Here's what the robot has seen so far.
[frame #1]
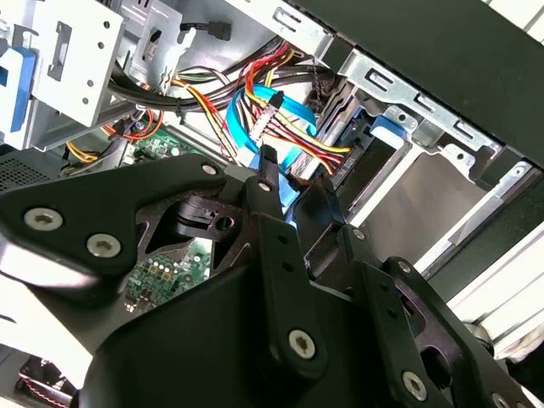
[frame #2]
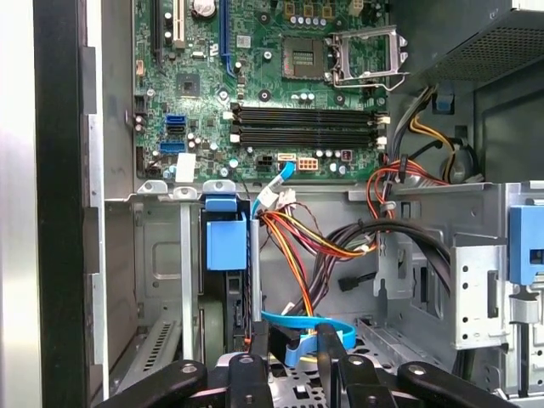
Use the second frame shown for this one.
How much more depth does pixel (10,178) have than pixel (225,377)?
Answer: 205 mm
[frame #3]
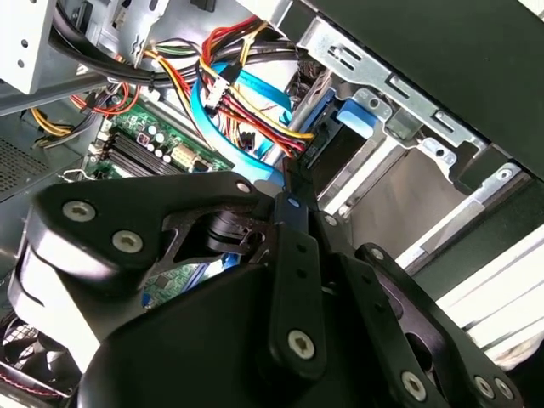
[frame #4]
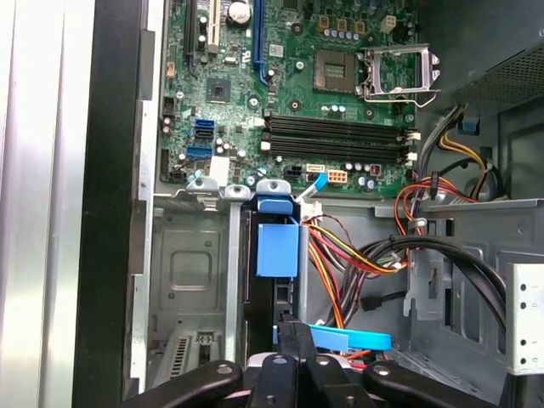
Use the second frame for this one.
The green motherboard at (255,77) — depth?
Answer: 320 mm
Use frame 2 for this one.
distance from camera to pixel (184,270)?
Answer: 179 mm
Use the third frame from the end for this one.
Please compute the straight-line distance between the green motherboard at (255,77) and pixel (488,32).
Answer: 188 mm
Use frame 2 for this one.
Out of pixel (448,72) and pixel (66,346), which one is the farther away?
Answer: Pixel (448,72)
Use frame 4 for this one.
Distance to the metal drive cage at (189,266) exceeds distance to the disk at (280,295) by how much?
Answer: 137 mm
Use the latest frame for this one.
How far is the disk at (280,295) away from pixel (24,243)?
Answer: 251 mm
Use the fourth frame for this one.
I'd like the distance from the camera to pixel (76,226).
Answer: 297 mm
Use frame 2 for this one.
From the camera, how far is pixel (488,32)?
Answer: 228 mm
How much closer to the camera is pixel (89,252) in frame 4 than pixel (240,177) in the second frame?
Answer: 183 mm
